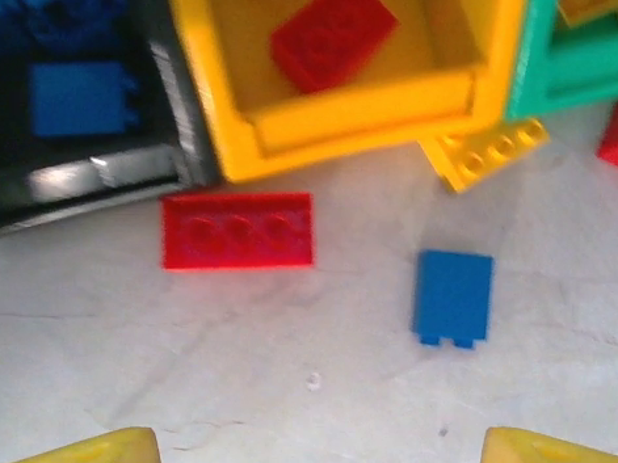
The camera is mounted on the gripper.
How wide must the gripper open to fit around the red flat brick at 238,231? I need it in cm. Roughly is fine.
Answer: 3 cm
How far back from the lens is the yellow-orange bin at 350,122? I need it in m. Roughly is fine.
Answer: 0.21 m
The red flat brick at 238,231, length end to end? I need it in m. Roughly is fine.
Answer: 0.06 m
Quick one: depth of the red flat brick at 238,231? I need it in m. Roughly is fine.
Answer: 0.22 m
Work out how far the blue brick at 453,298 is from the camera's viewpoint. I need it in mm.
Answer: 229 mm
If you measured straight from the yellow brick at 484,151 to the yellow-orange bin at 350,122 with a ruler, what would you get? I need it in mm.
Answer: 66 mm
